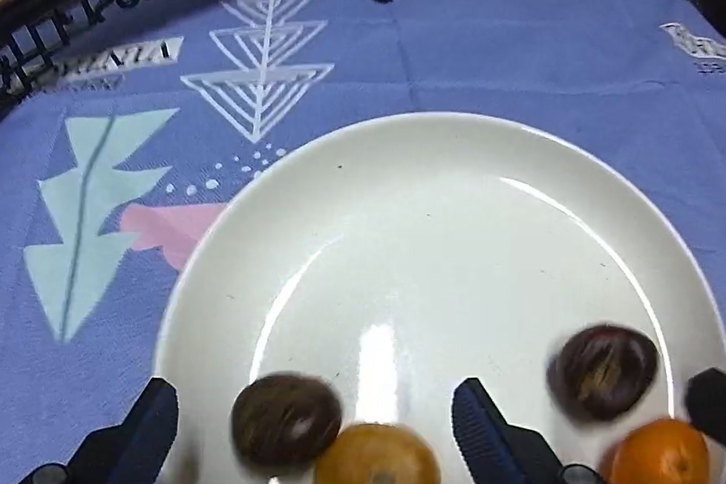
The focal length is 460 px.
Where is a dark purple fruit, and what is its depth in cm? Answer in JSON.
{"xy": [284, 419], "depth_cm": 15.2}
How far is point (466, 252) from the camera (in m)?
0.208
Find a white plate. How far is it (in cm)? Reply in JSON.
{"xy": [408, 255], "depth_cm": 20.8}
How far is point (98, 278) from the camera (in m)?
0.222
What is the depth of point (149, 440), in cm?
9.4
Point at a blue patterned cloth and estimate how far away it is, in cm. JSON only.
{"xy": [0, 332], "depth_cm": 21.1}
